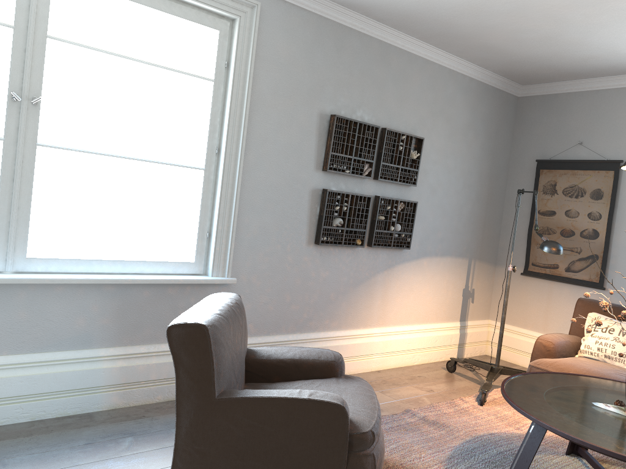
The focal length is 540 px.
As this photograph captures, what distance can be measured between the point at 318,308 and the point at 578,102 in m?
3.14

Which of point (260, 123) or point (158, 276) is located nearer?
point (158, 276)

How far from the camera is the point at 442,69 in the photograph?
4721 millimetres

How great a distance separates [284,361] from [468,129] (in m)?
3.21

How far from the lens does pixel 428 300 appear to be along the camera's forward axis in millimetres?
4940

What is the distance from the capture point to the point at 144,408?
321cm

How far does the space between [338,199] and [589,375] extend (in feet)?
6.55

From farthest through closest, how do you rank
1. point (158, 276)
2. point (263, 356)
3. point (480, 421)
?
point (480, 421), point (158, 276), point (263, 356)

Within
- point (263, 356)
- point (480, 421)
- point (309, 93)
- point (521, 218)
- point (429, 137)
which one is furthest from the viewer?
point (521, 218)

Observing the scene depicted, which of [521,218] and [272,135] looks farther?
[521,218]

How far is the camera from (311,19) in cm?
378

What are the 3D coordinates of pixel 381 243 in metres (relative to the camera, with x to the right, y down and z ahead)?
(0.55, 0.11, 4.39)

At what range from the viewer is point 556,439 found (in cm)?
343

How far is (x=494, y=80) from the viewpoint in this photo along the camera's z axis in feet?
16.9

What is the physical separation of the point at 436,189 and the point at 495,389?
1.75 meters

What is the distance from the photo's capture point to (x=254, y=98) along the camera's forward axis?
357 centimetres

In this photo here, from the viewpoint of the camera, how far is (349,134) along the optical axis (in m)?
4.04

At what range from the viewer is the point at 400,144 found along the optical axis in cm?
438

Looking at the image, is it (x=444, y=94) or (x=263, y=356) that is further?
(x=444, y=94)

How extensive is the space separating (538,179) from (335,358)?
3.39 metres

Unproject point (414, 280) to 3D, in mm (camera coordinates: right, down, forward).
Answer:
(900, 439, 4792)

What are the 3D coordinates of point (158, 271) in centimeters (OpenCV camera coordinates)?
(-95, 25, 331)

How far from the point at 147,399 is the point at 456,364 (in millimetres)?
2929
